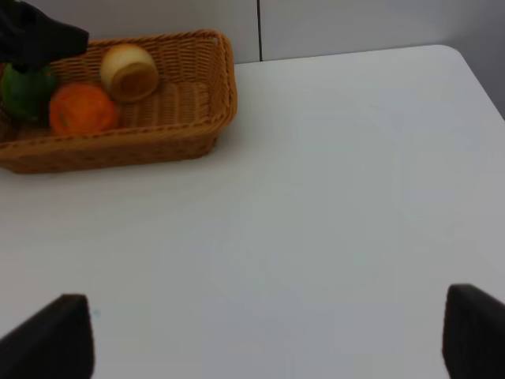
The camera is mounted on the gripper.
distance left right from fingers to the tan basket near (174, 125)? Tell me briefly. Just about 8.1 centimetres left.
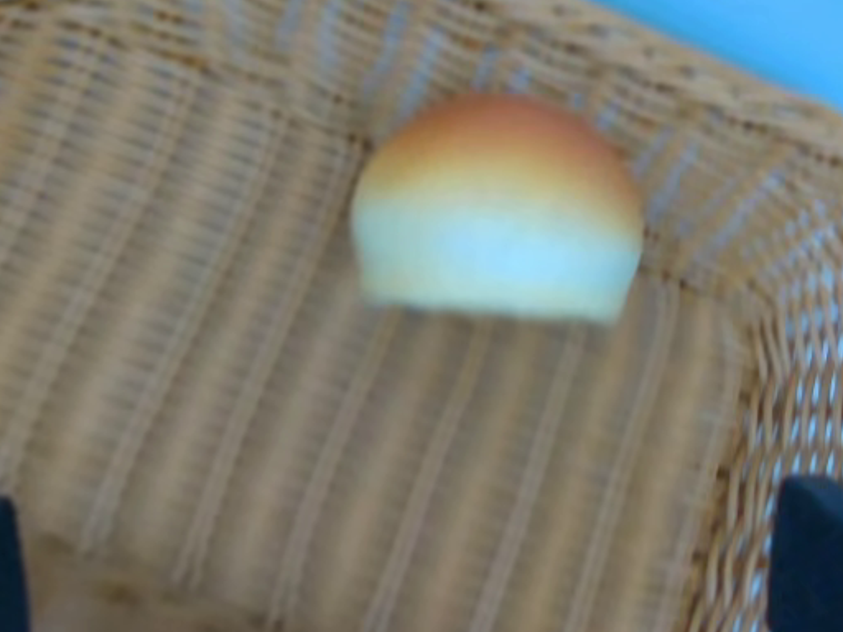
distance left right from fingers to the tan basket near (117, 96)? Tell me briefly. Just about 7.2 centimetres left.
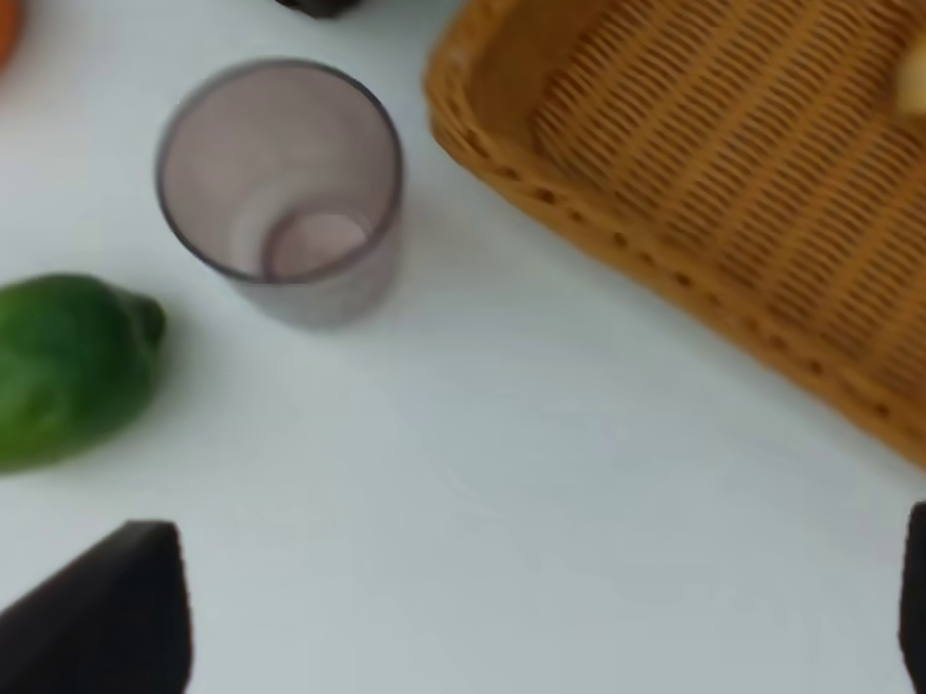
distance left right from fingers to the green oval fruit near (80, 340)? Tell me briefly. Just about 13.9 centimetres left.
